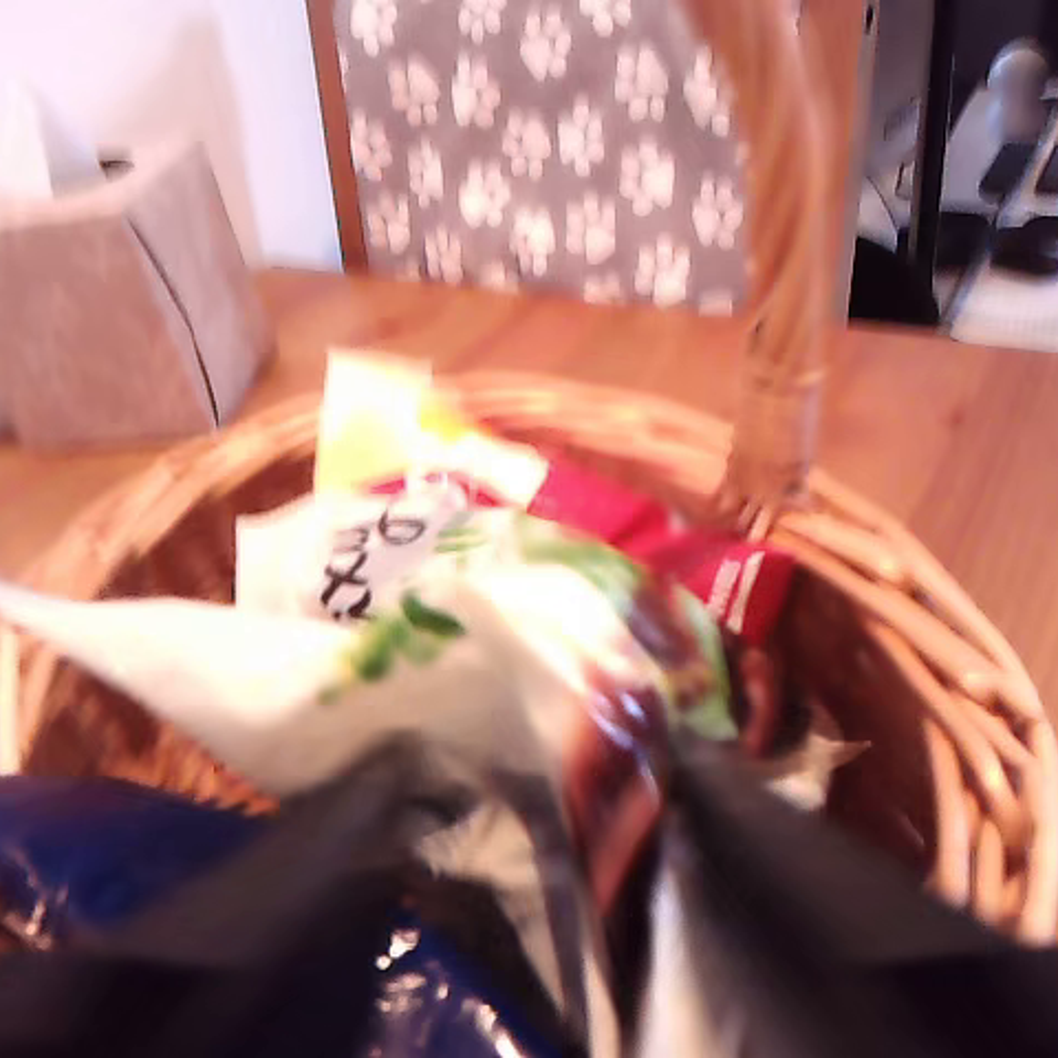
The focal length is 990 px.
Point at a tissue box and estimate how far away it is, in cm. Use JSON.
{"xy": [102, 303], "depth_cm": 45.6}
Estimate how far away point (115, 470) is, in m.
0.497
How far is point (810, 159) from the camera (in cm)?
16.1
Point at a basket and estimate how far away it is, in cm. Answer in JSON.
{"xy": [955, 787], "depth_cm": 14.5}
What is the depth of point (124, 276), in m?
0.448
